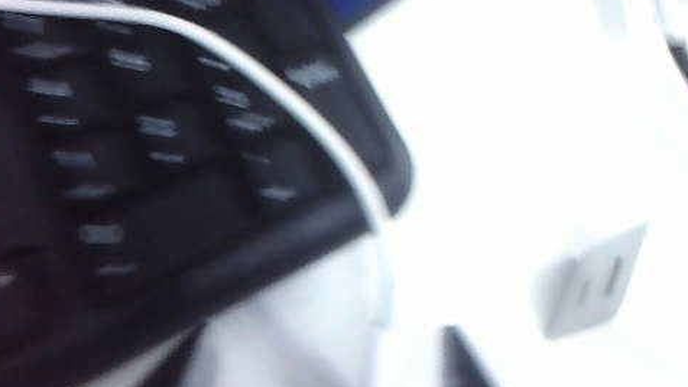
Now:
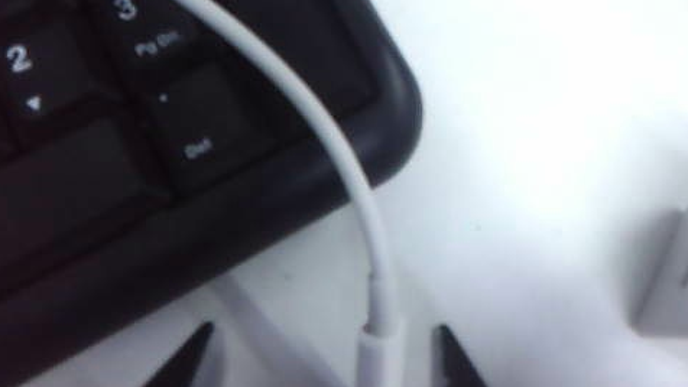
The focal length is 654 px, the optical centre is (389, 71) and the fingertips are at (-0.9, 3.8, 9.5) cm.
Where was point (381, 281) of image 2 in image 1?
[388, 289]
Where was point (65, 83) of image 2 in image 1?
[199, 146]
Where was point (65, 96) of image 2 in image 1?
[199, 155]
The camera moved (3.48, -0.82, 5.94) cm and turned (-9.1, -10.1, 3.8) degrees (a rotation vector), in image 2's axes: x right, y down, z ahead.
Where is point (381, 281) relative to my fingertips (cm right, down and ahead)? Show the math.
Match in image 1: (388, 289)
Lens distortion: small
With the camera's turn undone = (388, 289) rotated by (9.1, 10.1, -3.8) degrees = (513, 177)
Disparity in x = 513 - 381 = 132 px
Pixels from centre = 513 - 389 = 124 px
Depth = (focal length * move right - pixels from centre * move ahead) / disparity = (654 * 3.48 - 124 * 5.94) / 132 = (2275.92 - 736.56) / 132 = 1539.36 / 132 = 11.7 cm
Right of the camera = (x - centre x) * depth / focal length = (381 - 389) * 11.7 / 654 = -0.1 cm
Down from the camera = (y - centre y) * depth / focal length = (281 - 71) * 11.7 / 654 = 3.8 cm
From the fingertips = (right, down, depth) - fingertips = (-0.1, 3.8, 11.7) - (-0.9, 3.8, 9.5) = (0.8, 0.0, 2.2) cm
Between the fingers? no
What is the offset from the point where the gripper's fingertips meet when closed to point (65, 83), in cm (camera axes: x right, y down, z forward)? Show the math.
Match in image 1: (199, 146)
Lens distortion: small
With the camera's turn undone = (199, 146) rotated by (9.1, 10.1, -3.8) degrees = (322, 49)
Disparity in x = 322 - 65 = 257 px
Pixels from centre = 322 - 389 = -67 px
Depth = (focal length * move right - pixels from centre * move ahead) / disparity = (654 * 3.48 - (-67) * 5.94) / 257 = (2275.92 - (-397.98)) / 257 = 2673.9 / 257 = 10.4 cm
Right of the camera = (x - centre x) * depth / focal length = (65 - 389) * 10.4 / 654 = -5.2 cm
Down from the camera = (y - centre y) * depth / focal length = (83 - 71) * 10.4 / 654 = 0.2 cm
From the fingertips = (right, down, depth) - fingertips = (-5.2, 0.2, 10.4) - (-0.9, 3.8, 9.5) = (-4.3, -3.6, 0.9) cm
Between the fingers? no
